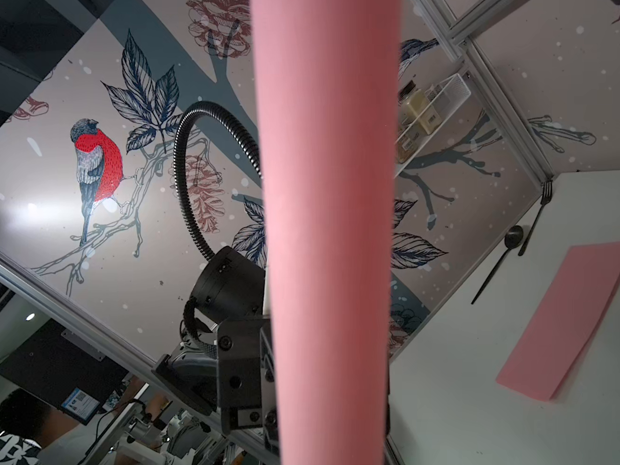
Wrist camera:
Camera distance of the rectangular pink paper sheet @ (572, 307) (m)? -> Roughly 0.536 m.
